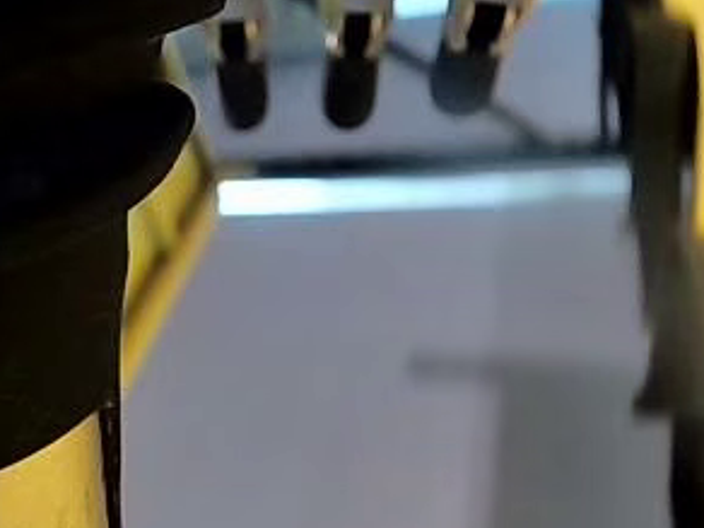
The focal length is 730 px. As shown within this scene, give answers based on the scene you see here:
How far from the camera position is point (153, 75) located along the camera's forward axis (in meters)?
0.072

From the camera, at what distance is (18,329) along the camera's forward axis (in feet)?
0.228

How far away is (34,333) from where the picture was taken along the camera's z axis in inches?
2.79

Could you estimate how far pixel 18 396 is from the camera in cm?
7.2

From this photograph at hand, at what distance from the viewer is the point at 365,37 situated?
18.6cm

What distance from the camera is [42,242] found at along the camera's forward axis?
0.203 feet
